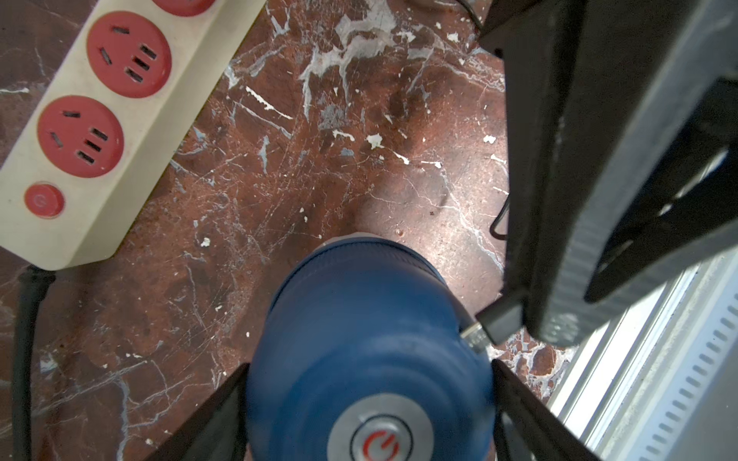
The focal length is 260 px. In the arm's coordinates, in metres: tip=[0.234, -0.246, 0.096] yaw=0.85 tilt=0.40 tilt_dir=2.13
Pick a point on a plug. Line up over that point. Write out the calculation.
Plug: at (500, 319)
Where the gripper would land: (367, 375)
Error right in the picture ≈ 0.035 m
Error up in the picture ≈ 0.028 m
Picture right, in the arm's axes = (cos(yaw), sin(yaw)) = (cos(0.85), sin(0.85)) = (0.660, 0.751)
Picture up, in the arm's axes = (-sin(yaw), cos(yaw)) = (-0.751, 0.660)
Move = error right * picture right + error up * picture up = 0.035 * (0.660, 0.751) + 0.028 * (-0.751, 0.660) = (0.002, 0.045) m
New position = tip + move = (0.234, -0.246) + (0.002, 0.045) = (0.236, -0.201) m
Length of the move = sqrt(0.002^2 + 0.045^2) = 0.045 m
Lined up already (within 0.02 m)? 0.045 >= 0.02, so no
